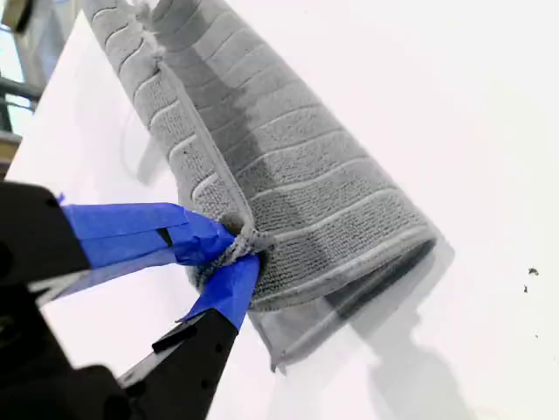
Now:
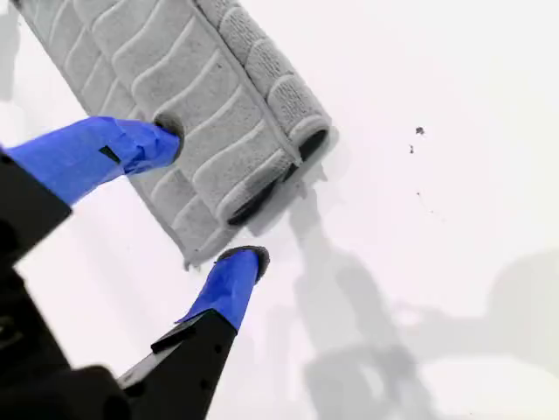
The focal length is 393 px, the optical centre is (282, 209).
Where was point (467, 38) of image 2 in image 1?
out of view
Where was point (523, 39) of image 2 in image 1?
out of view
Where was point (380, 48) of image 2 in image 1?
[490, 189]
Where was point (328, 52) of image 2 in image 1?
[436, 188]
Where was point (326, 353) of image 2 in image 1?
out of view
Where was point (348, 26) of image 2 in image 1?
[458, 167]
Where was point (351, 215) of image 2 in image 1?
[458, 348]
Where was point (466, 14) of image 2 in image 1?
out of view
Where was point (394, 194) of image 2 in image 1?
[507, 332]
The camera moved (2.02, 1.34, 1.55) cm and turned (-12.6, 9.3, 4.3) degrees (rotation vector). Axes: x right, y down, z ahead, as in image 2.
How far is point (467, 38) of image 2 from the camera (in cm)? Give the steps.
Match in image 1: out of view, so can't triangulate
Depth: about 15.3 cm
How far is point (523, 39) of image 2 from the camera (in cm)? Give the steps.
Match in image 1: out of view, so can't triangulate
Depth: about 14.4 cm
